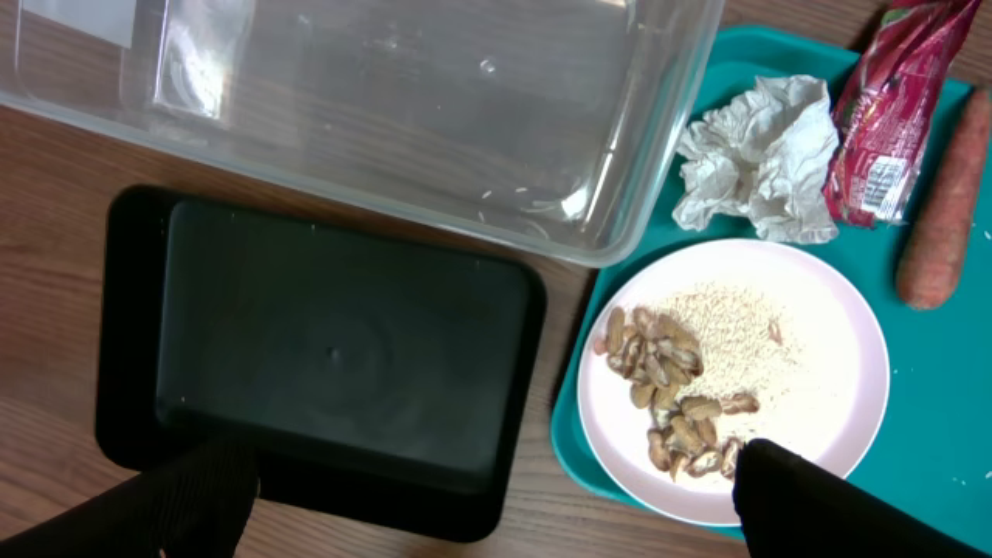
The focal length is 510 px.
> Which side edge of the image is the black tray near (321, 341) not close to, left or right?
right
> With pixel x increasing to the right, is the image centre's x minus the black tray near (321, 341)'s x-coordinate negative or positive?
positive
